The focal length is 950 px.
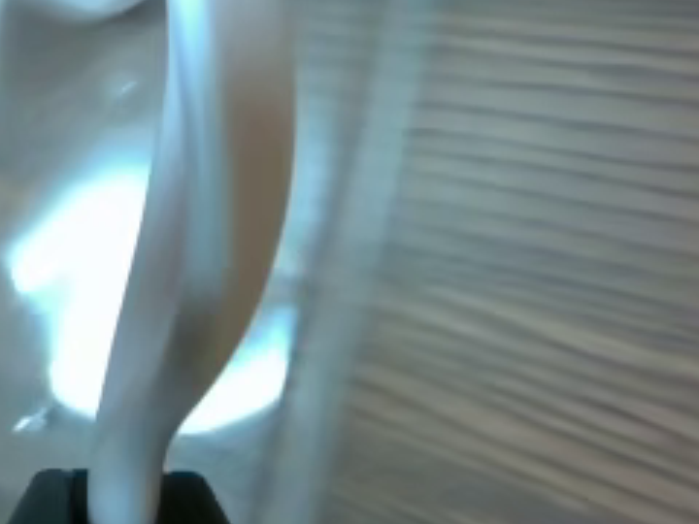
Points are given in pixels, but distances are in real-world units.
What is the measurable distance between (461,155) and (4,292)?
0.16 meters

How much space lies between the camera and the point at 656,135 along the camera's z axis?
0.33 metres

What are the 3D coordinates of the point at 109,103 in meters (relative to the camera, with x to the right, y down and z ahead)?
(-0.085, -0.056, 0.325)

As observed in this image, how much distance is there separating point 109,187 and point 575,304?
0.16 meters

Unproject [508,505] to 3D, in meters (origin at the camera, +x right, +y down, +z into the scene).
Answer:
(0.047, 0.076, 0.327)

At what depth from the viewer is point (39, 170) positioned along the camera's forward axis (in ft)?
1.06

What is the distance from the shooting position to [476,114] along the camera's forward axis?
1.086ft

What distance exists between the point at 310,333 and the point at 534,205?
84mm

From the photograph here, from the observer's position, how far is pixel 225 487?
0.32 m

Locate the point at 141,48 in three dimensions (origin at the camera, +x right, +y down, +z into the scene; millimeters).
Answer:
(-73, -76, 326)

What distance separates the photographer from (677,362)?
0.33 metres

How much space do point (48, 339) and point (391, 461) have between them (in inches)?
4.81

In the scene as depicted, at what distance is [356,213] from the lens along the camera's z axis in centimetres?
32.8

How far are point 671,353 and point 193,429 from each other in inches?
6.02

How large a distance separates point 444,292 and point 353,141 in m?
0.06

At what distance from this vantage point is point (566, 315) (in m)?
0.33

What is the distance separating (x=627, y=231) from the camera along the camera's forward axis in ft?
1.09

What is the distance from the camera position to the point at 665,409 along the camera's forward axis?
0.33m
